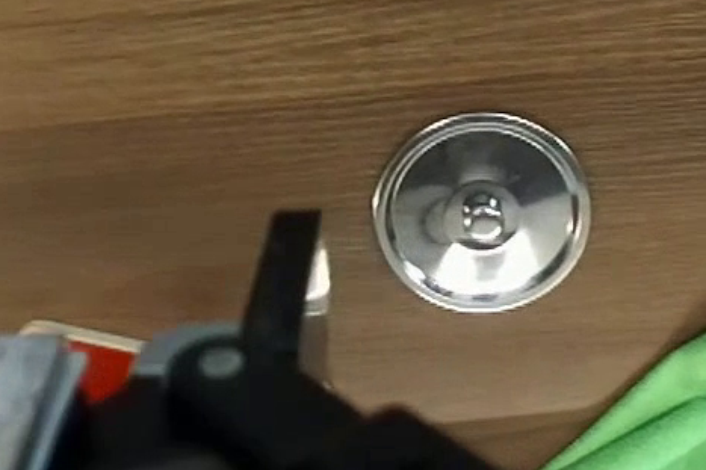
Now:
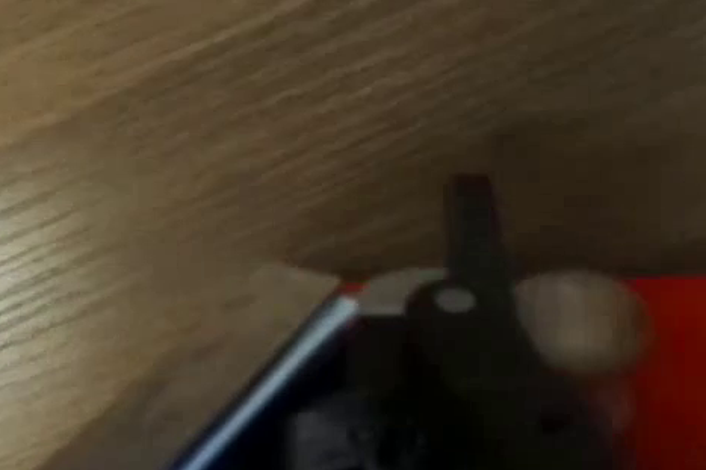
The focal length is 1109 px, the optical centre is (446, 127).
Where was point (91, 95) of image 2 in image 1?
[51, 122]
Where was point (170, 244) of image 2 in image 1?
[62, 193]
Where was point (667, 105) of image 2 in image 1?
[292, 199]
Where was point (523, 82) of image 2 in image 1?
[236, 172]
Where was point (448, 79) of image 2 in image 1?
[205, 161]
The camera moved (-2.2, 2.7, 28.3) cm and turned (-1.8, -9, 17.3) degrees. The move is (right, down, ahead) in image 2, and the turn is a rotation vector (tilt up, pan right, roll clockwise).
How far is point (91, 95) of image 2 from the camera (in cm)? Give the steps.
Same point in image 1: (51, 122)
Lens distortion: small
Corrected for the turn = (51, 122) rotated by (1.8, 9, -17.3) degrees = (247, 176)
Parallax in x = 247 − 91 = 156 px
Pixels from centre = 247 − 446 = -199 px
Depth = (focal length × move right − pixels from centre × move ahead) / parallax = (1109 × (-2.2) − (-199) × 28.3) / 156 = (-2439.8 − (-5631.7)) / 156 = 3191.9 / 156 = 20.5 cm
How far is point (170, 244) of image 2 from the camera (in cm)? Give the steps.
Same point in image 1: (62, 193)
Lens distortion: small
Corrected for the turn = (62, 193) rotated by (1.8, 9, -17.3) degrees = (277, 238)
Parallax in x = 277 − 170 = 107 px
Pixels from centre = 277 − 446 = -169 px
Depth = (focal length × move right − pixels from centre × move ahead) / parallax = (1109 × (-2.2) − (-169) × 28.3) / 107 = (-2439.8 − (-4782.7)) / 107 = 2342.9 / 107 = 21.9 cm
